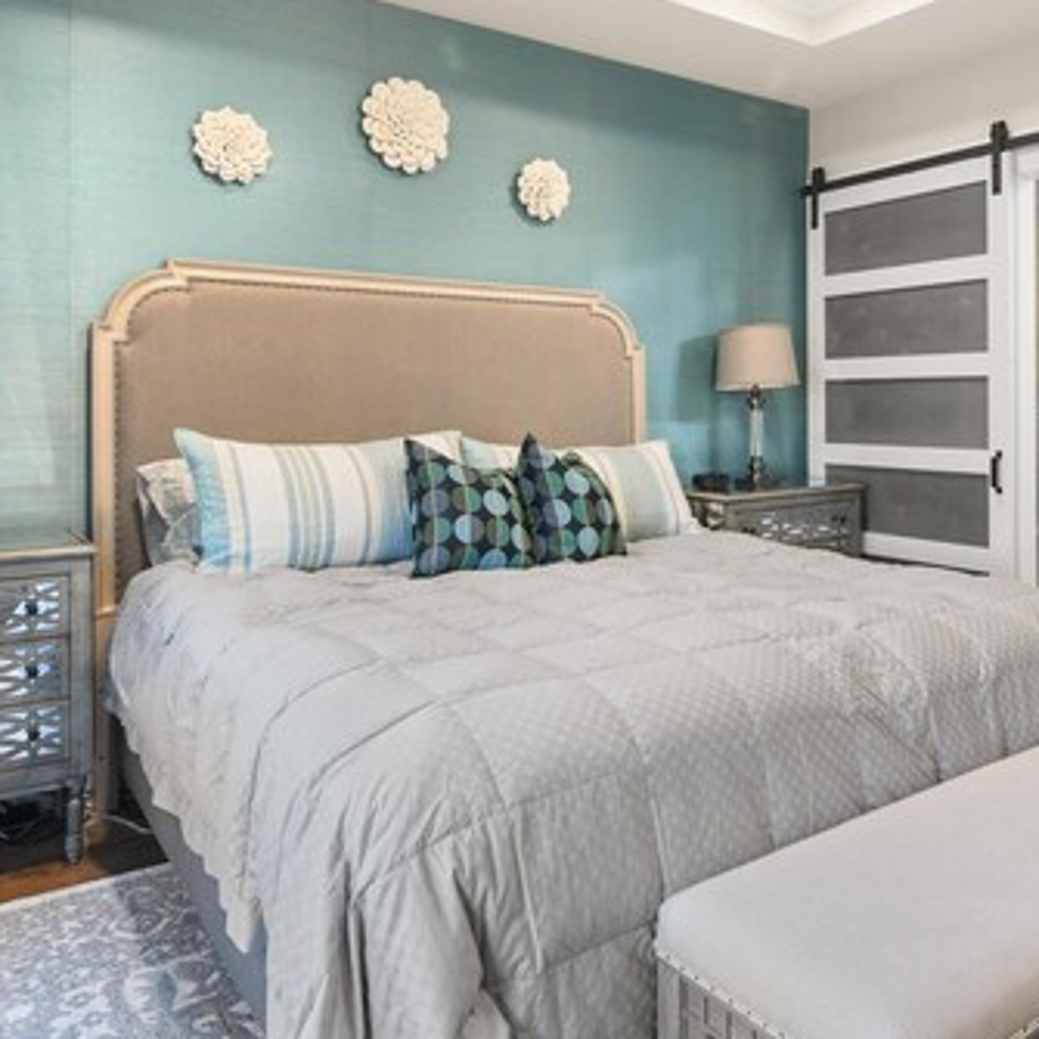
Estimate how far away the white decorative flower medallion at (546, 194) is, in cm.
410.2
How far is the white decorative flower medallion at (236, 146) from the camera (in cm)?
334.6
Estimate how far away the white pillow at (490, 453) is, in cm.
338.3
